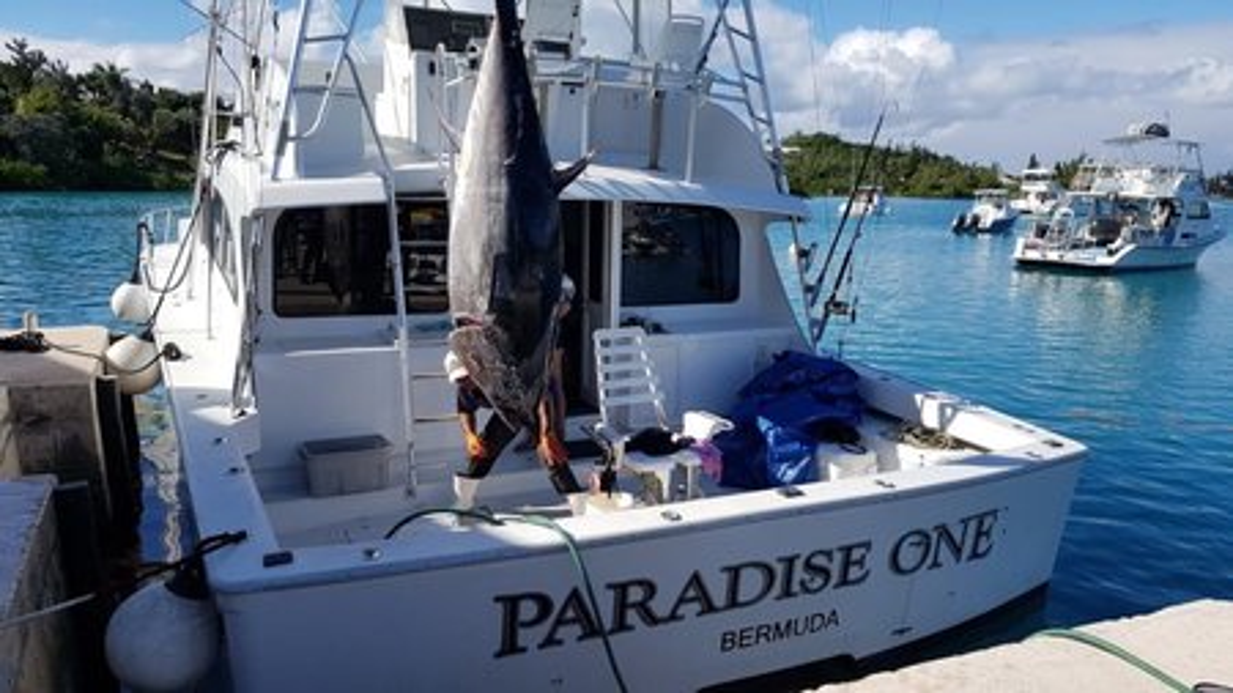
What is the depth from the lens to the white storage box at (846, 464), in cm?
493.4
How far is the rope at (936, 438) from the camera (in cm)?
503.1
